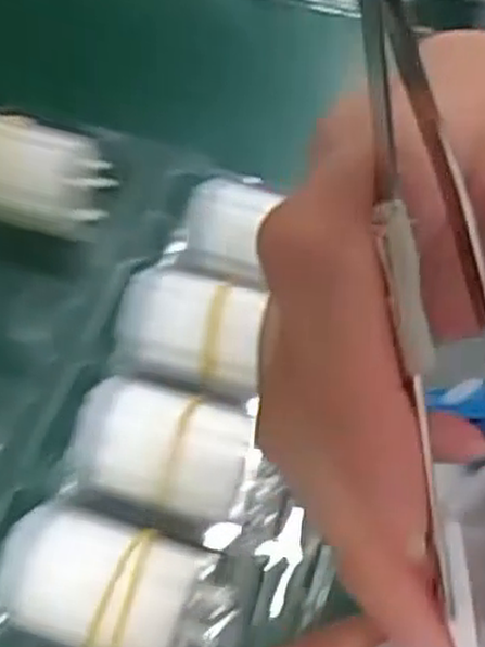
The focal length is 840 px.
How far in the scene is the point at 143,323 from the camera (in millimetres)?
298

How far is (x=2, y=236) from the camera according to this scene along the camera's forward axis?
1.183ft

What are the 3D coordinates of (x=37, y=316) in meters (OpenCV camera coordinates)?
(-0.082, -0.002, 0.338)

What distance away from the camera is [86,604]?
230 millimetres

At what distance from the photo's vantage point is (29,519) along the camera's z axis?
0.24m

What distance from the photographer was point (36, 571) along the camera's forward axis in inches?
9.14

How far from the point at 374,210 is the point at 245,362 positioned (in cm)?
18.3

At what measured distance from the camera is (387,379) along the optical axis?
11.4cm

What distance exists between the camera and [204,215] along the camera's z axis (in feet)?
1.10

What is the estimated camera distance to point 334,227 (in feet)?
0.37

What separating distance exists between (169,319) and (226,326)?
0.78 inches

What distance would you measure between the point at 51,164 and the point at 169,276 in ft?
0.27

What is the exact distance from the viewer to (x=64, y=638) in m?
0.23

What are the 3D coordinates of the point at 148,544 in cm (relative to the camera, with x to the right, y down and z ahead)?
(-2.8, 6.5, 24.2)

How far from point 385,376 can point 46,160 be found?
0.871 feet

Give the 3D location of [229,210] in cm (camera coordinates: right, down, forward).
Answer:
(-0.5, -4.1, 33.5)
